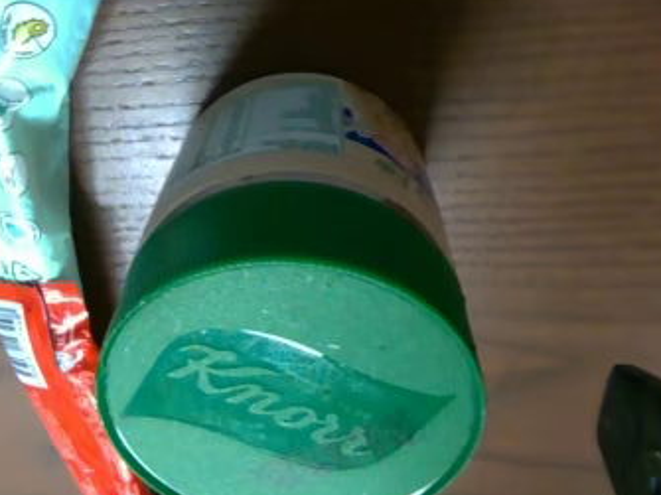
fingers to the green cap forward along the approach axis - 1.0 cm
sideways and up-down end effector shift to the green cap - Right 0.5 cm and up 0.0 cm
